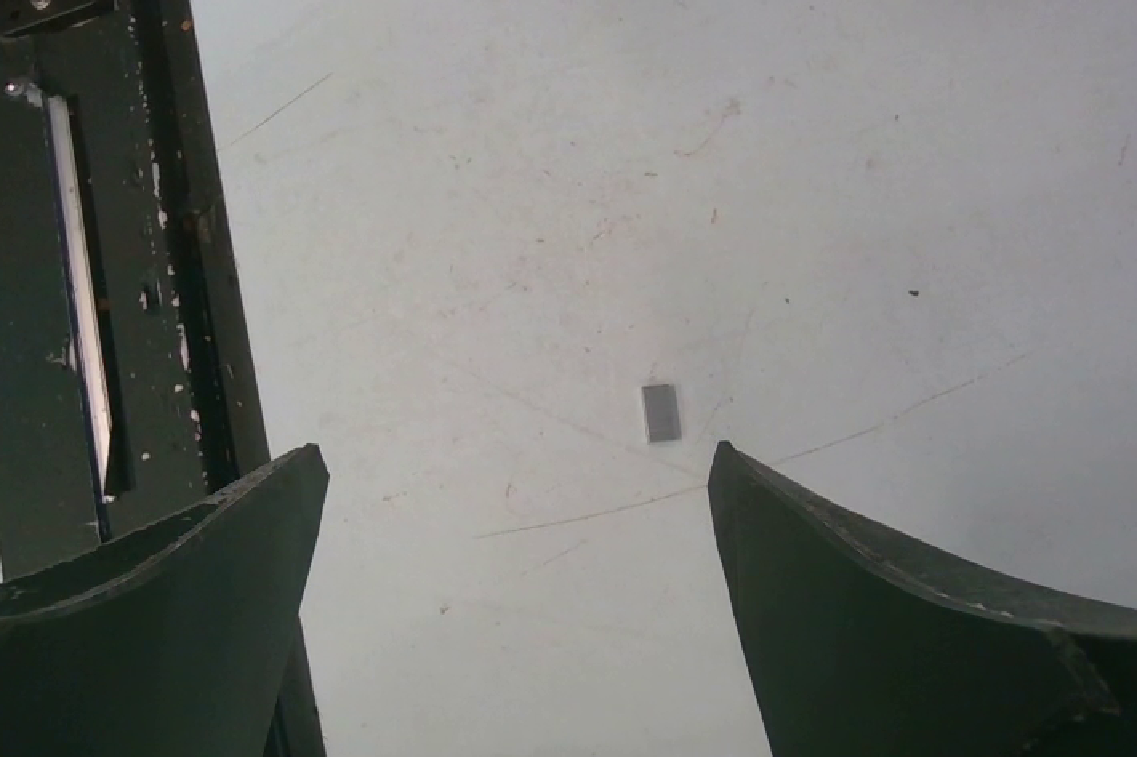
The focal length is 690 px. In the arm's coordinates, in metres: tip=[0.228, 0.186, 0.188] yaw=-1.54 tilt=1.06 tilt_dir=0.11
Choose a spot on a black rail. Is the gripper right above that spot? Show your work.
Black rail: pixel (192, 288)
Spot straight below the gripper: (567, 481)
Error right in the image ≈ -0.200 m
Error up in the image ≈ 0.101 m
Image right, in the arm's axes = (cos(yaw), sin(yaw)) = (cos(-1.54), sin(-1.54)) = (0.031, -1.000)
Image up, in the arm's axes = (-sin(yaw), cos(yaw)) = (1.000, 0.031)
Move = error right · image right + error up · image up = -0.200 · (0.031, -1.000) + 0.101 · (1.000, 0.031) = (0.095, 0.203) m
Target = tip + move = (0.228, 0.186) + (0.095, 0.203) = (0.323, 0.389) m
Length of the move = √(0.095² + 0.203²) = 0.224 m
Lined up (within 0.02 m)? 0.224 ≥ 0.02, so no
